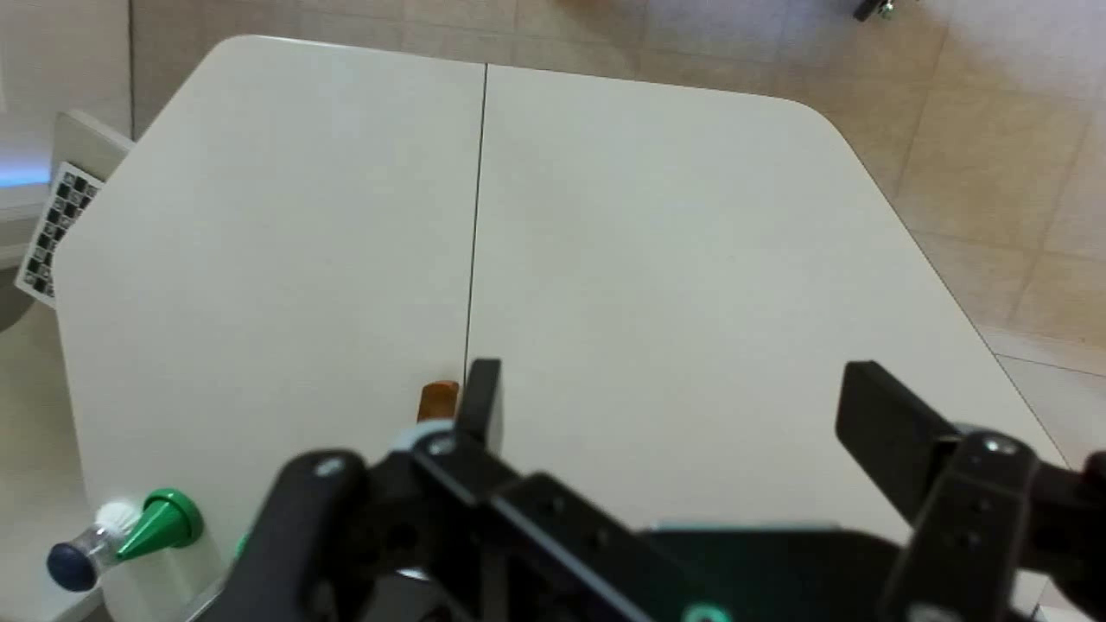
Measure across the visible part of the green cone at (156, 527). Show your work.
True size: about 5.9 cm
Edge pixels: (149, 496), (162, 549)
Size in pixels = sqrt((162 - 149)^2 + (549 - 496)^2) = 55 px
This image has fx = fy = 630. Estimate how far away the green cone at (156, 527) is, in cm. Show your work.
Distance from the camera = focal length * true size / size in pixels = 630 * 5.9 / 55 = 67.6 cm
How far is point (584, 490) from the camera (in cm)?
53.8
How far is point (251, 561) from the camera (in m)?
0.086
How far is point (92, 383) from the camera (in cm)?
66.6
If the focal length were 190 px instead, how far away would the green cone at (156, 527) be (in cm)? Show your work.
Distance from the camera = focal length * true size / size in pixels = 190 * 5.9 / 55 = 20.4 cm
